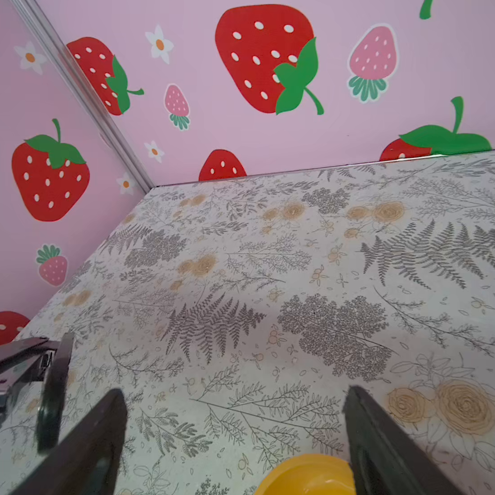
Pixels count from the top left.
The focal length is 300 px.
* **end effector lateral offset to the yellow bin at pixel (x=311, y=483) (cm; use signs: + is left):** -5.4
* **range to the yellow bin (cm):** 20.9
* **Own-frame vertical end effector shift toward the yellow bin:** down
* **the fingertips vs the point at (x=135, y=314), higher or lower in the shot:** lower
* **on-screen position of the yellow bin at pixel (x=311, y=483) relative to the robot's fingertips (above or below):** below
